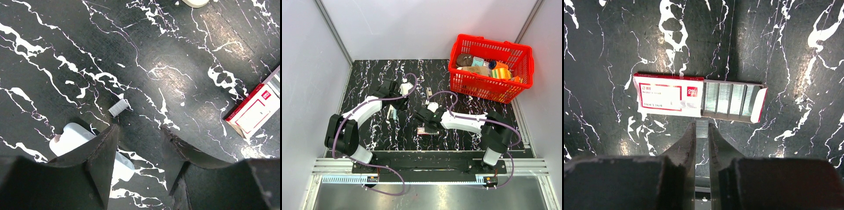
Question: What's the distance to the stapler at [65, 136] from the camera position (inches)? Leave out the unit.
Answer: 7.9

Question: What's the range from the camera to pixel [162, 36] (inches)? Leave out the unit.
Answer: 8.4

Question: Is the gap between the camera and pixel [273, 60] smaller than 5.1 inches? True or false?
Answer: False.

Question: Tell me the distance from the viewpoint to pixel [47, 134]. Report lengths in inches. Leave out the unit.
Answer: 8.9

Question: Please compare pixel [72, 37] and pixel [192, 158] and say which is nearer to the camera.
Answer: pixel [192, 158]

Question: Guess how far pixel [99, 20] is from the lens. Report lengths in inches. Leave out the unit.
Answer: 8.1

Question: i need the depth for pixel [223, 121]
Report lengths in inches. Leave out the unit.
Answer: 9.3

